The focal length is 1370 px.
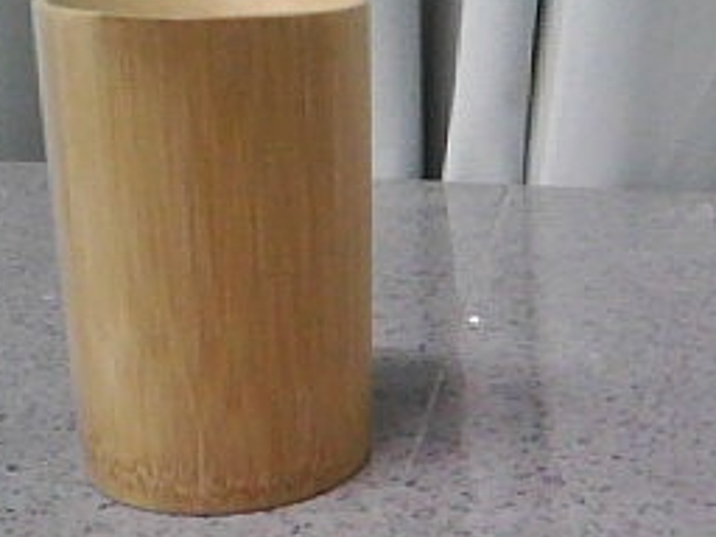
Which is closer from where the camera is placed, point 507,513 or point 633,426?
point 507,513

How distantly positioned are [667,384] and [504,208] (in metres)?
0.222

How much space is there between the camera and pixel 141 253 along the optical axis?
0.341 metres

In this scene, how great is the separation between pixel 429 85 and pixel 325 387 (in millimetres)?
368

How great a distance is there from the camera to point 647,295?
53.5 centimetres

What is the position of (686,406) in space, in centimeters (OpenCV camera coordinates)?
(10.4, 4.4, 42.8)

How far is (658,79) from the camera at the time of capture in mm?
685

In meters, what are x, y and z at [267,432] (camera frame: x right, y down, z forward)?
(-0.023, 0.042, 0.361)

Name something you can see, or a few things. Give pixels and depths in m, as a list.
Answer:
- holder [208,244]: 0.341 m

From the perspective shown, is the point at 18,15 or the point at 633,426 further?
the point at 18,15

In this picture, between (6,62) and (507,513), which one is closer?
(507,513)

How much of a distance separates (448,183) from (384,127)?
0.043 metres

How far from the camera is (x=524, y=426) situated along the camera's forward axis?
417 millimetres

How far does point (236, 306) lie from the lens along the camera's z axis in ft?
1.143

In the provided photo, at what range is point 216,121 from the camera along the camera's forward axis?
33.2 cm

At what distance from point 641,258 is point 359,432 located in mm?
230

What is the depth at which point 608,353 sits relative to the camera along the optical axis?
0.473 m

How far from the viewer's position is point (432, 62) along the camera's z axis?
2.328ft
